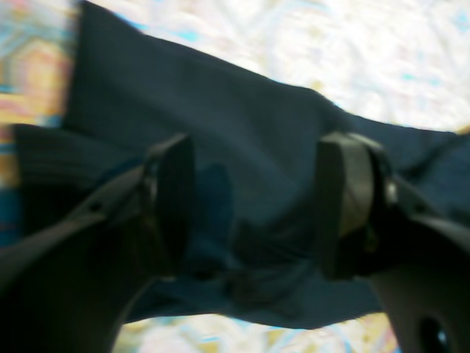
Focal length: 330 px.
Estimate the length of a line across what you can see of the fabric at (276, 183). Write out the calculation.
True size ≈ 17.8 cm
Endpoints: (240, 318), (303, 88)
Size in the image = sqrt((303 - 240)^2 + (318 - 88)^2) = 238 px
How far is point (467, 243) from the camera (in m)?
0.067
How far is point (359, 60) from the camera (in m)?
0.288
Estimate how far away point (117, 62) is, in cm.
20.5
